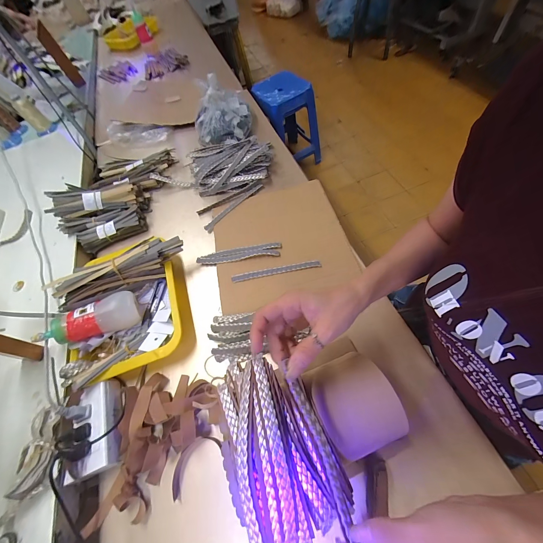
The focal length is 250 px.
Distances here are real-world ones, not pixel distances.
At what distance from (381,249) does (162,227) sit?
1.021m

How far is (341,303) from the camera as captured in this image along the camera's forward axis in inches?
10.75

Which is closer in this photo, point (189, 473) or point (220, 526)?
point (220, 526)

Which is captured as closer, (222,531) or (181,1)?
(222,531)

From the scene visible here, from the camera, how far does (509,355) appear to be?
209mm

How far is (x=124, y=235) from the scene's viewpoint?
0.588m

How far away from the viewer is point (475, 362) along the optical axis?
251 millimetres

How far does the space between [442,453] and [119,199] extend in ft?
2.496

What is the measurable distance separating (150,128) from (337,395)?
2.899ft

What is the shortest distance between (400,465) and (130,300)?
0.492m

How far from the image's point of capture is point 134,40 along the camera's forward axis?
3.811 feet

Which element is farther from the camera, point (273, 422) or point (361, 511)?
point (361, 511)

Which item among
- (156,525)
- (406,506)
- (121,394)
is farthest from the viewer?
(121,394)

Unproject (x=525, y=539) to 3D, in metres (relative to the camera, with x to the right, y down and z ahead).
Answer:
(0.195, 0.206, 0.194)

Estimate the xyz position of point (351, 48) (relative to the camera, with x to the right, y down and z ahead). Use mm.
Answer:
(669, -1869, 2119)

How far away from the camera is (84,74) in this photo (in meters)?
1.050

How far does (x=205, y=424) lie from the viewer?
0.390 m

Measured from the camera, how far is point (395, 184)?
145.0 cm

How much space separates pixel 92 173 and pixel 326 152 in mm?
1358

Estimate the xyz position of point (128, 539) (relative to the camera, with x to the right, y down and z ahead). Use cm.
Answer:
(-18.8, 35.4, 33.4)

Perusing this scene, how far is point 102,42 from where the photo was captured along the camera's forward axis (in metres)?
1.225

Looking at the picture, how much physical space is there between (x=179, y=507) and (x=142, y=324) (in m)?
0.285

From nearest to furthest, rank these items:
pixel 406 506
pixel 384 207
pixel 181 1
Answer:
1. pixel 406 506
2. pixel 384 207
3. pixel 181 1
